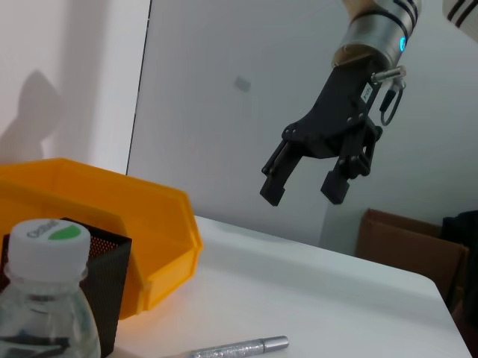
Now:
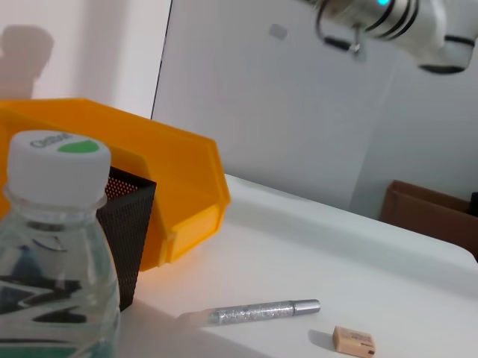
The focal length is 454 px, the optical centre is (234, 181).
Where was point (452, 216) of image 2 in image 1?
[426, 241]
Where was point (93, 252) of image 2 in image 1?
[77, 315]
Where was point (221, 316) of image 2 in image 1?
[196, 357]
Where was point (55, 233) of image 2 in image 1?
[47, 303]
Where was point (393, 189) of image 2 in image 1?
[368, 217]
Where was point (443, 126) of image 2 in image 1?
[410, 155]
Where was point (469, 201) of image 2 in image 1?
[441, 225]
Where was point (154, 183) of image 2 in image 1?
[130, 240]
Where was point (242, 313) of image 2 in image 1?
[215, 354]
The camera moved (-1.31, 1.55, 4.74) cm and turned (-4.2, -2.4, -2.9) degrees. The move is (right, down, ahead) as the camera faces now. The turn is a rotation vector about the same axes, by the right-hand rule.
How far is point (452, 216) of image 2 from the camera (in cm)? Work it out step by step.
Match in image 1: (426, 241)
Lens distortion: small
Without the rotation = (426, 241) rotated by (4.2, 2.4, 2.9) degrees = (445, 218)
Disparity in x = 445 - 452 = -7 px, too small to triangulate
Estimated depth ≈ 217.5 cm
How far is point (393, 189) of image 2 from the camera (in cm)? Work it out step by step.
Match in image 1: (368, 217)
Lens distortion: small
Without the rotation = (368, 217) rotated by (4.2, 2.4, 2.9) degrees = (387, 191)
Disparity in x = 387 - 393 = -6 px, too small to triangulate
Estimated depth ≈ 242.0 cm
